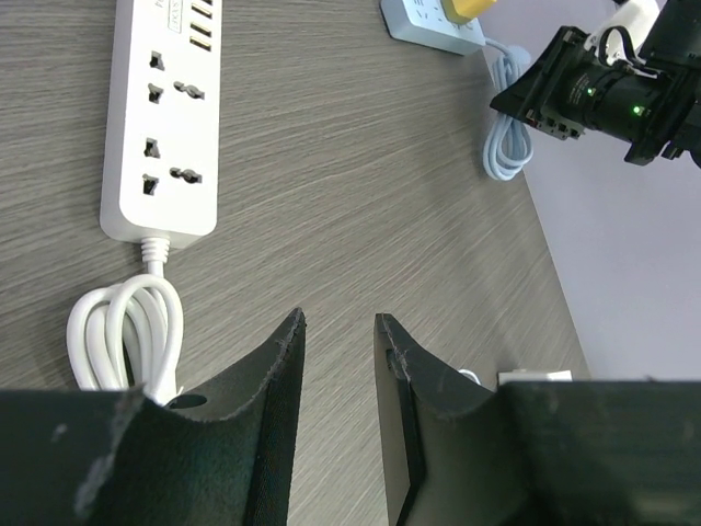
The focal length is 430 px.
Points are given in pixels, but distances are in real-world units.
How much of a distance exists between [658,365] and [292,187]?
2.149 ft

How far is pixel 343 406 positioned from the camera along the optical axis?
0.310 m

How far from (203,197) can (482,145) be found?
418 millimetres

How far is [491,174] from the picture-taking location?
525 millimetres

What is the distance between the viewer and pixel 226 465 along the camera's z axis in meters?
0.053

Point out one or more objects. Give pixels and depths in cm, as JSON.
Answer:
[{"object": "long white power strip", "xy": [165, 121], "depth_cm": 22.1}]

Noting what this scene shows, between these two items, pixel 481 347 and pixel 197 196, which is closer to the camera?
pixel 197 196

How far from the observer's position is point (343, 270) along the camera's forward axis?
334 mm

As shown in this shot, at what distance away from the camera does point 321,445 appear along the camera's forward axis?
291 millimetres

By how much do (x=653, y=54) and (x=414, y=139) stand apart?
0.212m

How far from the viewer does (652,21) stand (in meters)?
0.412

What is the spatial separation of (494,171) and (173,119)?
0.402m

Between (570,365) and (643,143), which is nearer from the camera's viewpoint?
(643,143)

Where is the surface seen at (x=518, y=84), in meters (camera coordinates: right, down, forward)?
(0.194, -0.210, 0.497)

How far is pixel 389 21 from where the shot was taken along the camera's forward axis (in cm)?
43.2

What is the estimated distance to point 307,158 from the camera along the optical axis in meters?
0.328

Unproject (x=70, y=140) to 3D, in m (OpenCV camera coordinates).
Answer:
(-0.142, -0.063, 0.215)

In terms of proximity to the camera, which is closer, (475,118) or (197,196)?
(197,196)
